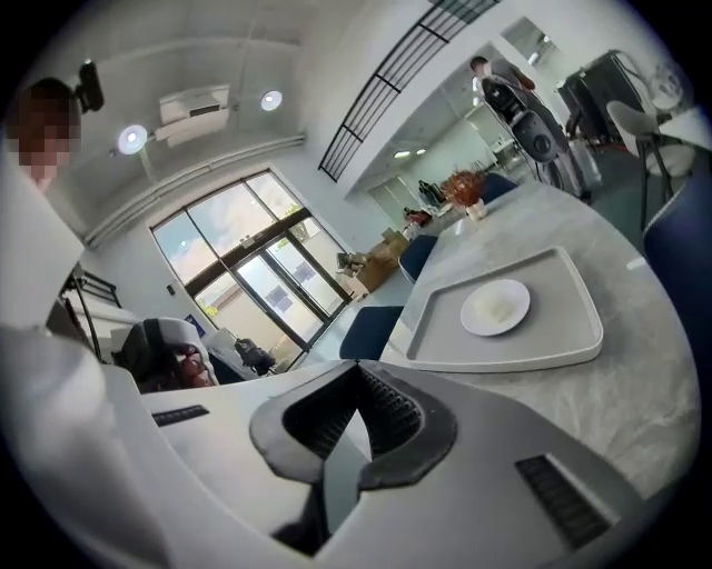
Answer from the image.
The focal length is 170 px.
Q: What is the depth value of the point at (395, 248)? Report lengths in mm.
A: 3746mm
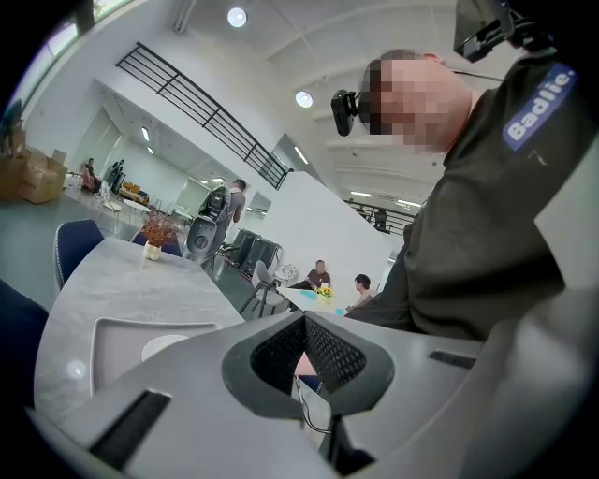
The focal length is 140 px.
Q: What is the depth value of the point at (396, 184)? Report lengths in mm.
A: 5156mm
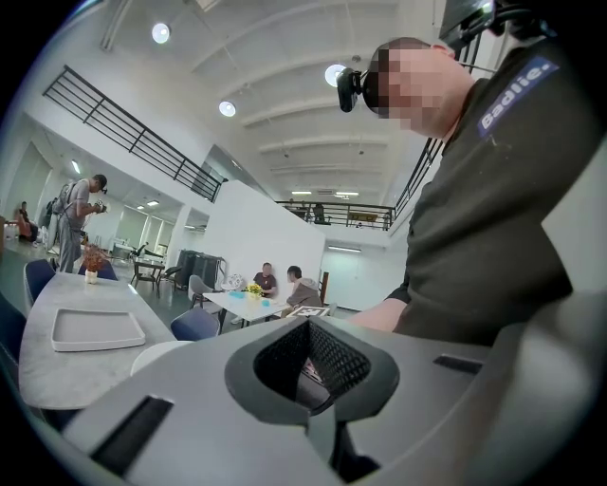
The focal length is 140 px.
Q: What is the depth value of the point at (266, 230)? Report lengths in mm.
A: 3309mm
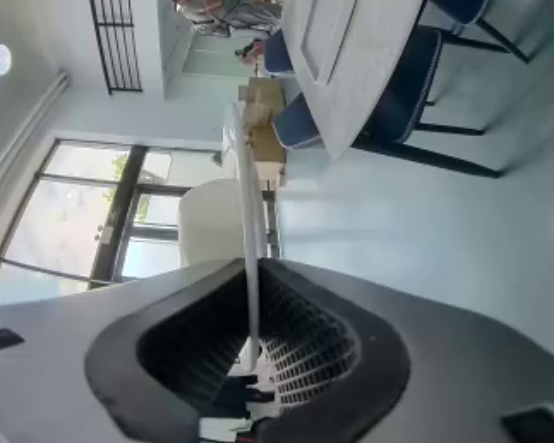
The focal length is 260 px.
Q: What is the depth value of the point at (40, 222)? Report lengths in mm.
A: 3360mm
